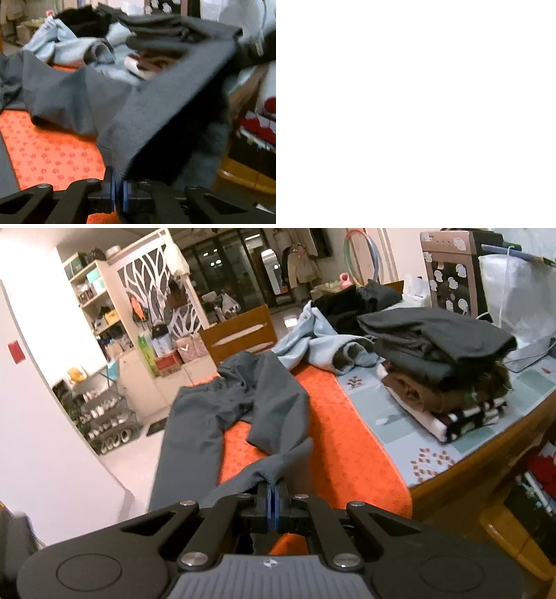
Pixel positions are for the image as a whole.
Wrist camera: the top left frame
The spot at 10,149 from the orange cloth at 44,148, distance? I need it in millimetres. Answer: 73 millimetres or so.
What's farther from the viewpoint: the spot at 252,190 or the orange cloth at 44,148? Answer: Looks like the spot at 252,190.
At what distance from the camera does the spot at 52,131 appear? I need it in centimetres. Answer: 41.9 centimetres, roughly.
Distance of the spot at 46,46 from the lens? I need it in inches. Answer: 28.4 inches from the camera.
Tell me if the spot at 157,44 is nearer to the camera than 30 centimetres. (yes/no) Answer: no
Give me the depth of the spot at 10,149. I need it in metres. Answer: About 0.367 metres.
